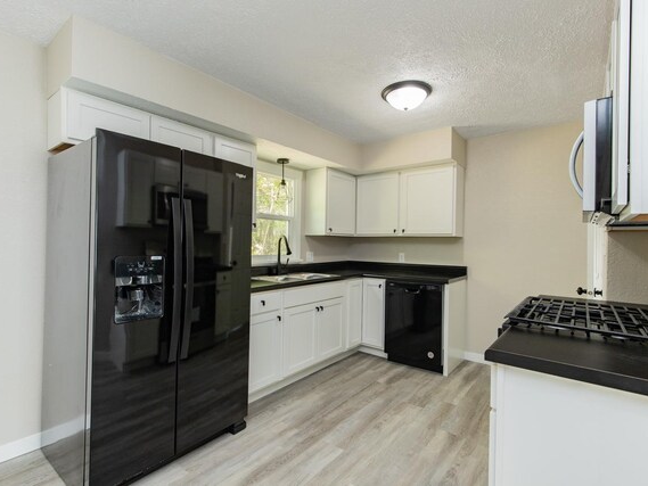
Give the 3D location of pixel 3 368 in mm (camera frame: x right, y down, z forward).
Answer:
(-1842, 722, 1962)

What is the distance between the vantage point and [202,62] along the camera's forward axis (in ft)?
7.28

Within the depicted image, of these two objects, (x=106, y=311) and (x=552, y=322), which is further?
(x=106, y=311)

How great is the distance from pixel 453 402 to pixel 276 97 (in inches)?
113

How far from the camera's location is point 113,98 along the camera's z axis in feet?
6.66

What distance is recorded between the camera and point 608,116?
966 millimetres

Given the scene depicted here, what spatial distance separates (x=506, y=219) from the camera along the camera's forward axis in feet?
11.3

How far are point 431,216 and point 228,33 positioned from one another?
2578 millimetres

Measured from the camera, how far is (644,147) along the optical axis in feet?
2.58

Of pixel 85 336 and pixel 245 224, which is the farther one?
pixel 245 224

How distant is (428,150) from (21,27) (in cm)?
317

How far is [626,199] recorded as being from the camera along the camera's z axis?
83cm

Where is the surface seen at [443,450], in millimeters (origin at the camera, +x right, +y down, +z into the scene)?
(748, 1294, 2061)

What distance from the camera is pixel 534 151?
3.27 metres

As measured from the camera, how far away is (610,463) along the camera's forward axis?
0.87m

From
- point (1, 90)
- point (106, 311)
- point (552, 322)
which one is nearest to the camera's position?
point (552, 322)

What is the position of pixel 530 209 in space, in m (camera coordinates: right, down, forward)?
(2.07, -0.33, 3.30)

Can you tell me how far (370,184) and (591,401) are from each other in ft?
11.2

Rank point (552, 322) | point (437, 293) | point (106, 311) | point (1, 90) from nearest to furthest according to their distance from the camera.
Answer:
point (552, 322), point (106, 311), point (1, 90), point (437, 293)

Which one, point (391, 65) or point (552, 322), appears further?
point (391, 65)

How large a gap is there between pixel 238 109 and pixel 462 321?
3053mm

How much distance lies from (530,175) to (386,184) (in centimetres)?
148

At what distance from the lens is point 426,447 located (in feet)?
6.85
